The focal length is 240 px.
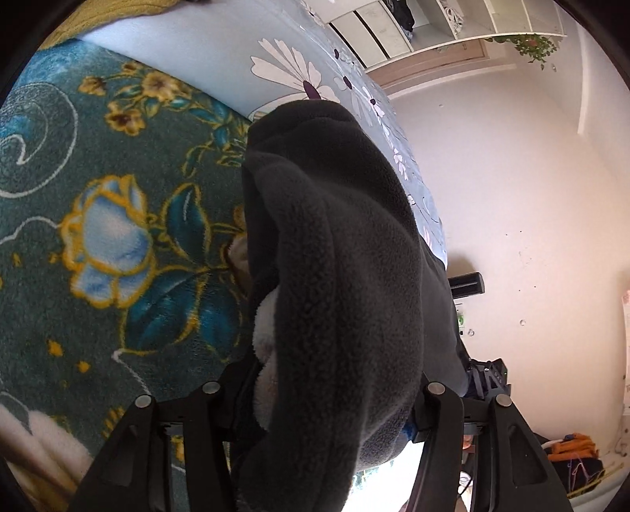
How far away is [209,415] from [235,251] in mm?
138

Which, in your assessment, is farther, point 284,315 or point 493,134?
point 493,134

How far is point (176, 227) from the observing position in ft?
0.472

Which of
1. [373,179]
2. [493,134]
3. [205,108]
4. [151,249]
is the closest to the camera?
[373,179]

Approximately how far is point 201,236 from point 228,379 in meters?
0.114

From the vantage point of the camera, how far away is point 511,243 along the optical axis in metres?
1.401

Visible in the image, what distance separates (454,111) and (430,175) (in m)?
0.970

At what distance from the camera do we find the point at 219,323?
0.514 ft

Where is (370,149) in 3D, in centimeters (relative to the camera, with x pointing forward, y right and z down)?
(10.5, 2.5, -6.3)

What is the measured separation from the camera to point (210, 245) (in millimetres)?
165

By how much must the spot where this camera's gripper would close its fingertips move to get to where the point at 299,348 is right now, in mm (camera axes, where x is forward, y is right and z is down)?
(-69, -5, -16)

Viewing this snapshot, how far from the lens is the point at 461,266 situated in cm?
163.5

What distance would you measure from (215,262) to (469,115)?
112.26 inches

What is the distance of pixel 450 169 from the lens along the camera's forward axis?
1.827 m

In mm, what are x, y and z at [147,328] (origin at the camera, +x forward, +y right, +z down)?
(115, -101, 30)

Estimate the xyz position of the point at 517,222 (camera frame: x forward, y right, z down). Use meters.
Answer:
(1.384, 1.558, -0.430)

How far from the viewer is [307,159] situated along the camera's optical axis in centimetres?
10.6

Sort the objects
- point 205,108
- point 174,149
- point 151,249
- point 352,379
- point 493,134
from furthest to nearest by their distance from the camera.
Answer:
point 493,134 → point 205,108 → point 174,149 → point 151,249 → point 352,379

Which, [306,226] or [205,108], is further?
[205,108]

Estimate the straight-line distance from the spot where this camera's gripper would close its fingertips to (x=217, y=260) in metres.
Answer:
0.095

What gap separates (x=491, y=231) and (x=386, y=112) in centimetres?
132.2

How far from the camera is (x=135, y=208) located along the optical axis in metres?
0.120

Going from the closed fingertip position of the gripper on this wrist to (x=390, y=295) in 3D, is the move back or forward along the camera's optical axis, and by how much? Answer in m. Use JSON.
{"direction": "back", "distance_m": 0.050}

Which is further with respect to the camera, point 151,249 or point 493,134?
point 493,134

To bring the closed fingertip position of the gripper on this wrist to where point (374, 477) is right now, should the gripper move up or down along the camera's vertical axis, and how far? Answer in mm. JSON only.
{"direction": "down", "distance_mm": 272}

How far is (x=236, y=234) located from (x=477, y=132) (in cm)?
261.7

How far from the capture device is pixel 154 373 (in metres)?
0.111
